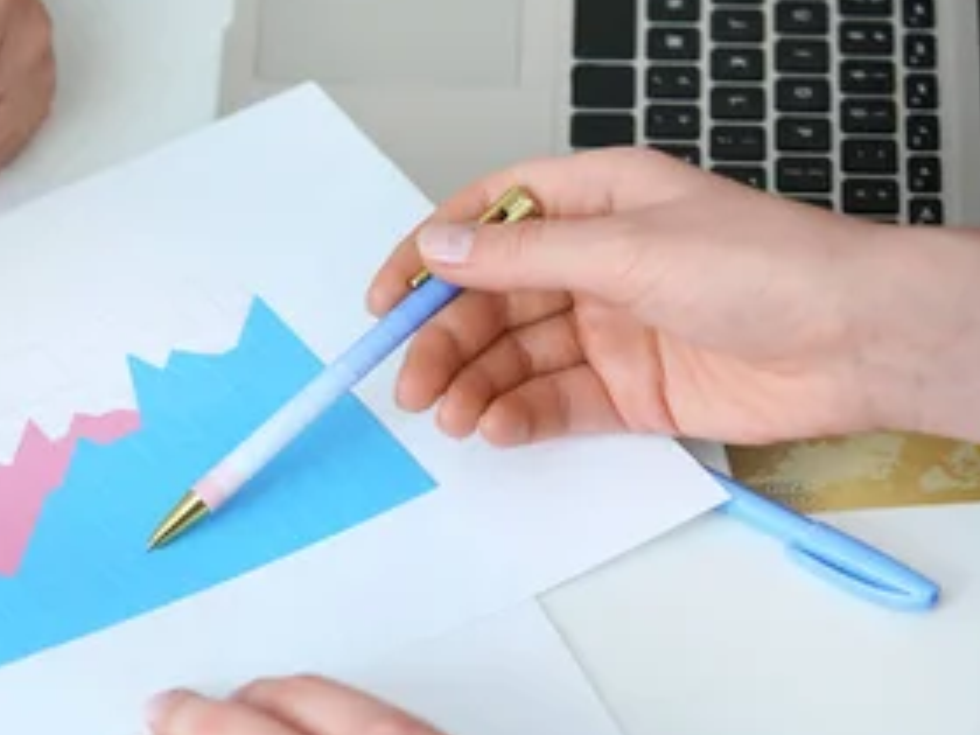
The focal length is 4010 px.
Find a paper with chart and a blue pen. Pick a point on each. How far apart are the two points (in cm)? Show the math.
Paper with chart: at (29, 491), depth ≈ 106.6 cm
Blue pen: at (831, 551), depth ≈ 105.0 cm
Difference in the image plane ≈ 21.0 cm
Depth difference = 106.6 - 105.0 = 1.6 cm
Total distance = √(difference in the image plane² + depth difference²) = √(21.0² + 1.6²) = 21.1 cm
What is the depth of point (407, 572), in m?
1.047
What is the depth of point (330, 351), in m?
1.100
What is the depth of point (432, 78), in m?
1.259
